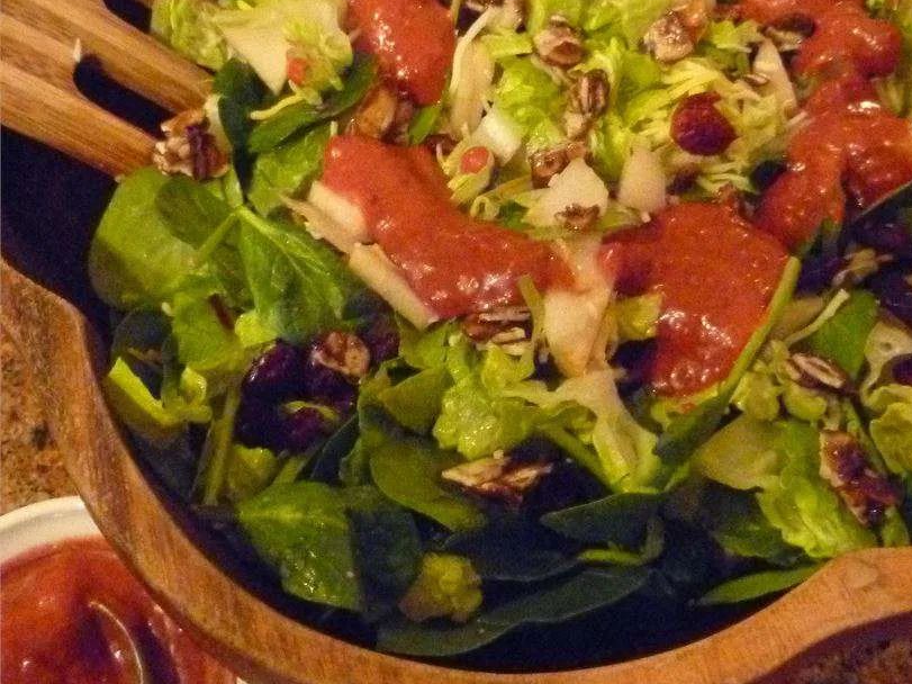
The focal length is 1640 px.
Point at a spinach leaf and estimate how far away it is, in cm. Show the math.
Position in the image: (516, 614)
Edge pixels: (384, 650), (647, 576)
Span in pixels = √((647 − 384)² + (650 − 576)²) = 273 px
Real span ≈ 5.9 cm
Depth = focal length × real span / span in pixels = 1640 × 5.9 / 273 = 35.4 cm
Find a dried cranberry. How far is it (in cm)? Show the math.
Position in the image: (701, 126)
Edge pixels: (682, 101), (721, 152)
Span in pixels = √((721 − 682)² + (152 − 101)²) = 64 px
Real span ≈ 1.6 cm
Depth = focal length × real span / span in pixels = 1640 × 1.6 / 64 = 41.0 cm
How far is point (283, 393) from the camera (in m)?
0.390
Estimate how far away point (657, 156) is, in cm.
41.4
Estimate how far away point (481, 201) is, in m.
0.408
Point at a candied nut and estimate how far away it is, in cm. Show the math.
Position in the image: (497, 477)
Edge pixels: (442, 476), (547, 474)
Span in pixels = √((547 − 442)² + (476 − 474)²) = 105 px
Real span ≈ 2.3 cm
Depth = focal length × real span / span in pixels = 1640 × 2.3 / 105 = 35.9 cm
